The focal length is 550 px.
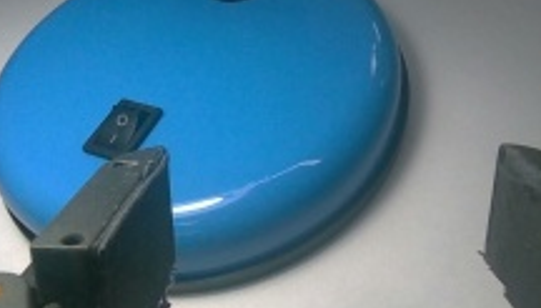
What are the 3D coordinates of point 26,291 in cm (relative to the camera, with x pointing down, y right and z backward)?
(1.7, -3.0, -6.7)

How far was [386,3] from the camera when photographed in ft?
0.710

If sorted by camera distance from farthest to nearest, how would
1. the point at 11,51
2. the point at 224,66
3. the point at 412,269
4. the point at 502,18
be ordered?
the point at 11,51
the point at 502,18
the point at 224,66
the point at 412,269

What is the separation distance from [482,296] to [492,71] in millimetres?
84

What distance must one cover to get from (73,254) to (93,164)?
0.092m

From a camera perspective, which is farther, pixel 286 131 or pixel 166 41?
pixel 166 41

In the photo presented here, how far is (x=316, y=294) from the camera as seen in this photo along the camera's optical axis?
14.5 centimetres

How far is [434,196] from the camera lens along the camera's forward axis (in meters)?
0.158

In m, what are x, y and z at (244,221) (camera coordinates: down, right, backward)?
(0.018, -0.007, -0.142)

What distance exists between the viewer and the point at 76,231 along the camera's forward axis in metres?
0.070

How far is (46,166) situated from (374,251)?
0.314 ft

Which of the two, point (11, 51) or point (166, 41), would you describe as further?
point (11, 51)

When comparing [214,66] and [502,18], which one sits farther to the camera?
[502,18]

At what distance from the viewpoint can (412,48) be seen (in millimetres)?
199

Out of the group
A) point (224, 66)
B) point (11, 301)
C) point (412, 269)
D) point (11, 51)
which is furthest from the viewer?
point (11, 51)

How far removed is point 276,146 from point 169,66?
0.048 m

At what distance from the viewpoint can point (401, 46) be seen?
200 millimetres

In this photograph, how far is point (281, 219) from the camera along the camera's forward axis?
5.65 inches

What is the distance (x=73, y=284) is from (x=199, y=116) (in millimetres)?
96

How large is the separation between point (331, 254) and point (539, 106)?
8.5cm

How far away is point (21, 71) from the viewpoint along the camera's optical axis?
0.602 feet

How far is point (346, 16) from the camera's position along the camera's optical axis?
0.177 meters

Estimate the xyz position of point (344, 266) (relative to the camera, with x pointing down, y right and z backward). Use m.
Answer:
(0.031, 0.021, -0.148)
